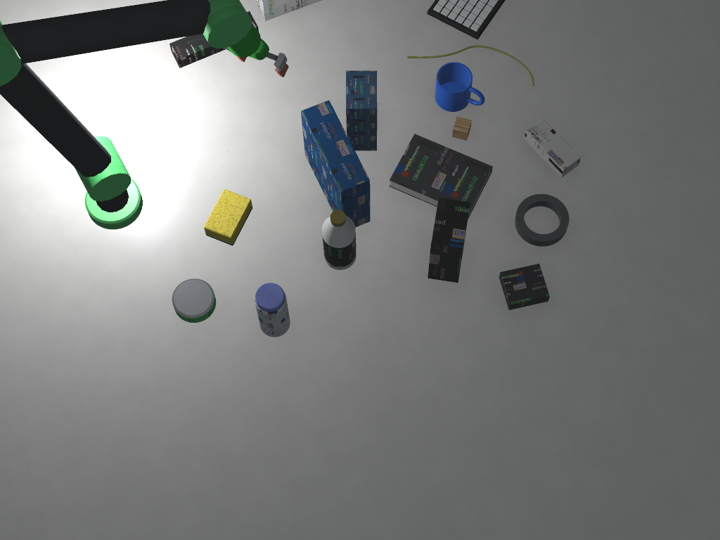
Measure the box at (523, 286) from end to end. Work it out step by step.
True size ≈ 8.5 cm
Edges: (503, 291), (544, 282)
Size in the image = √((544 − 503)² + (291 − 282)²) = 42 px
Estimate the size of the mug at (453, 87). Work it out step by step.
True size ≈ 10.0 cm
Edges: (443, 66), (464, 108)
Size in the image = √((464 − 443)² + (108 − 66)²) = 47 px
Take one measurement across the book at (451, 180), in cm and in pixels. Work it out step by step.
True size ≈ 18.1 cm
Edges: (400, 159), (480, 193)
Size in the image = √((480 − 400)² + (193 − 159)²) = 87 px
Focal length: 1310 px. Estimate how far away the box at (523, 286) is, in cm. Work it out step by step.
Depth = focal length × true size ÷ size in the image = 1310 × 8.5 ÷ 42 = 265.1 cm
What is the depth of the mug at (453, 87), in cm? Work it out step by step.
Depth = focal length × true size ÷ size in the image = 1310 × 10.0 ÷ 47 = 278.7 cm
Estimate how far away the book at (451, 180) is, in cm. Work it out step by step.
Depth = focal length × true size ÷ size in the image = 1310 × 18.1 ÷ 87 = 272.5 cm
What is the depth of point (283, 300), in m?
2.49
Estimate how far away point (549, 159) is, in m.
2.74
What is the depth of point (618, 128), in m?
2.80
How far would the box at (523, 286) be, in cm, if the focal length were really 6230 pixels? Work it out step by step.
Depth = focal length × true size ÷ size in the image = 6230 × 8.5 ÷ 42 = 1260.8 cm
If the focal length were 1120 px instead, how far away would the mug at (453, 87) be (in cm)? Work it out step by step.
Depth = focal length × true size ÷ size in the image = 1120 × 10.0 ÷ 47 = 238.3 cm
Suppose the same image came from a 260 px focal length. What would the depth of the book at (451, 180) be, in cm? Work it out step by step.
Depth = focal length × true size ÷ size in the image = 260 × 18.1 ÷ 87 = 54.1 cm
